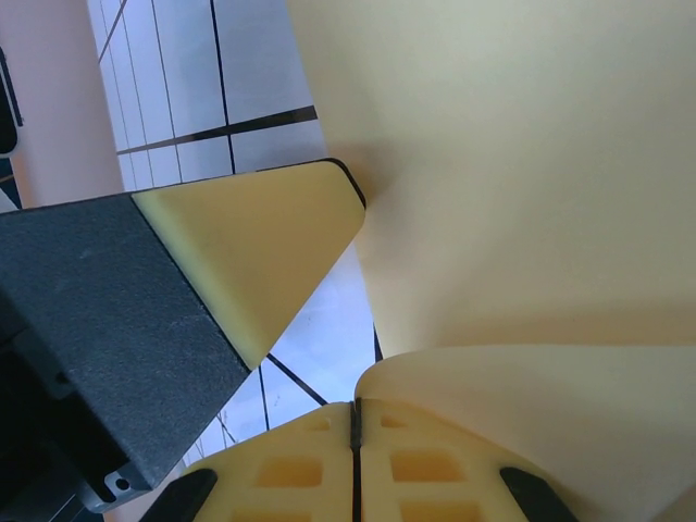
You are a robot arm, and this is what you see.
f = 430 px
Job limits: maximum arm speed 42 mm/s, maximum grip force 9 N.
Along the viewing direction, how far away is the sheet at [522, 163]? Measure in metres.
0.071 metres
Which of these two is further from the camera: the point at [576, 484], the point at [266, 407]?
the point at [266, 407]
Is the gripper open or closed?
The gripper at the bottom looks closed, with its fingers together.
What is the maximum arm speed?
The maximum arm speed is 42 mm/s.
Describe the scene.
A large, smooth cream-coloured sheet-like object fills the right side, with a curved part near the bottom. A dark grey and yellow angular part comes in from the left, and yellow gripper fingers are at the bottom. Pale panels crossed by dark lines are visible behind them.
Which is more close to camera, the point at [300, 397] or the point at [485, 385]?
the point at [485, 385]
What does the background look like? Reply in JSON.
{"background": "pale bluish-white panels with dark lines"}
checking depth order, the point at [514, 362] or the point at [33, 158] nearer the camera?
the point at [514, 362]
